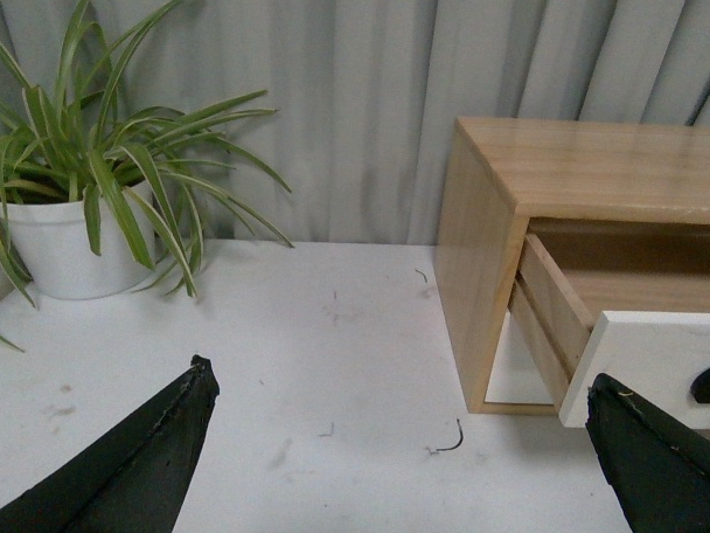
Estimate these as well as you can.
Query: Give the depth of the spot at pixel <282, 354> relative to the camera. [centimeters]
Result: 48.8
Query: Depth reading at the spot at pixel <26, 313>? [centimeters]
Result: 52.4
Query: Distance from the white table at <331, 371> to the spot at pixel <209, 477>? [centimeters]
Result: 15.4
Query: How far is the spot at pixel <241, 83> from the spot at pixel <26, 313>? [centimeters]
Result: 36.9
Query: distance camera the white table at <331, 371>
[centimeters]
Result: 47.1
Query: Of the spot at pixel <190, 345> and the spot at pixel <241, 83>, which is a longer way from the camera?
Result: spot at pixel <241, 83>
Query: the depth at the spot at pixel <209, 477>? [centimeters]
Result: 36.0
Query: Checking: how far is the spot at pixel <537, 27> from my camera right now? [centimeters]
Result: 53.6
